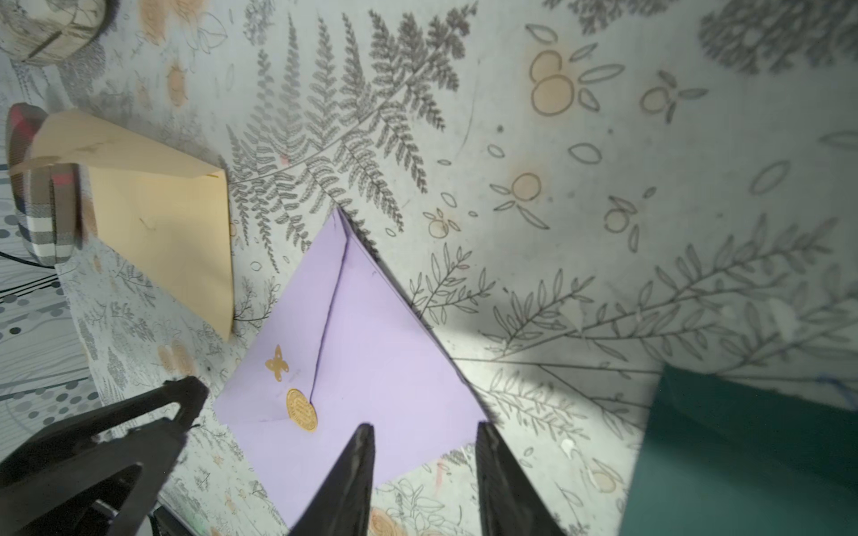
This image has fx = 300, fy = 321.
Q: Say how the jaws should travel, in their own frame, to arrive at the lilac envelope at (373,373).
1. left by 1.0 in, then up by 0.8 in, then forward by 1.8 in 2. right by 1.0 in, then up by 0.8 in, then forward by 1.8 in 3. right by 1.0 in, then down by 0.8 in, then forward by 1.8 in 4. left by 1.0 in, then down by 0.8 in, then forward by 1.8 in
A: 4. left by 1.0 in, then down by 0.8 in, then forward by 1.8 in
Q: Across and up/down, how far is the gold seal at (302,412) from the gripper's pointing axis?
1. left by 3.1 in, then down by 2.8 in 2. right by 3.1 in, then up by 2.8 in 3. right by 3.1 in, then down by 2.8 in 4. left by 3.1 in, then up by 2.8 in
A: 1. left by 3.1 in, then down by 2.8 in
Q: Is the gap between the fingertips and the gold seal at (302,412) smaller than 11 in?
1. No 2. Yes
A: 2. Yes
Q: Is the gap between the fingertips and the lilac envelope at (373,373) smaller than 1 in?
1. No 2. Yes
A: 1. No
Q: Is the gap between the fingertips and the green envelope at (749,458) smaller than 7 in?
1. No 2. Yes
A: 2. Yes
